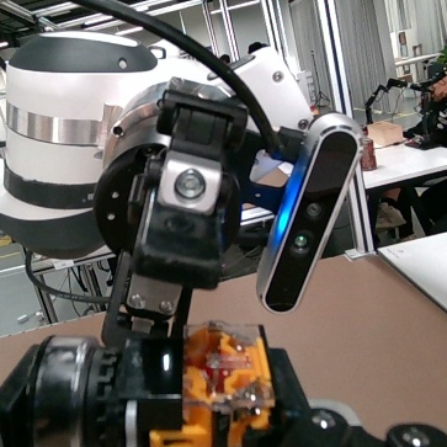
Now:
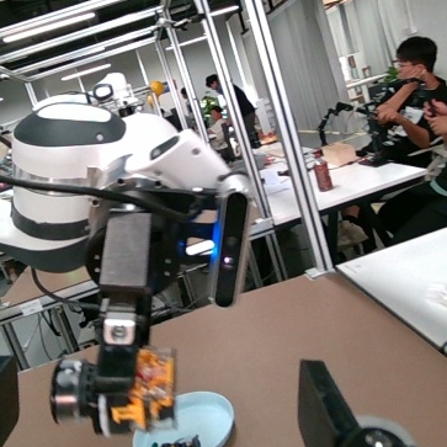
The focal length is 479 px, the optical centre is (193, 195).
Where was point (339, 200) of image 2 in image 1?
[382, 181]
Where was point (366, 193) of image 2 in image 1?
[411, 177]
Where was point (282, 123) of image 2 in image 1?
[336, 91]
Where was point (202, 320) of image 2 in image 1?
[235, 291]
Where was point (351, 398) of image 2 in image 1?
[389, 387]
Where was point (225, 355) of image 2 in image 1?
hidden
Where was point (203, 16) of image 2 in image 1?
out of view
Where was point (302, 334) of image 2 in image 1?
[339, 315]
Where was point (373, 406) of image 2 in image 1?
[413, 398]
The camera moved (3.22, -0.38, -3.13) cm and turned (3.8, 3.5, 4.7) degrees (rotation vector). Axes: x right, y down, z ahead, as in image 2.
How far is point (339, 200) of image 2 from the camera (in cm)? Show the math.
In image 1: (382, 181)
Lens distortion: small
With the camera's turn undone = (382, 181) rotated by (-3.8, -3.5, -4.7) degrees = (348, 199)
Parallax in x = 348 − 339 = 9 px, too small to triangulate
Depth by eye ≈ 205.3 cm
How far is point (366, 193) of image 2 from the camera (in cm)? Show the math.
In image 1: (411, 177)
Lens distortion: small
With the camera's turn undone = (411, 177) rotated by (-3.8, -3.5, -4.7) degrees = (375, 193)
Parallax in x = 375 − 366 = 9 px, too small to triangulate
Depth by eye ≈ 205.5 cm
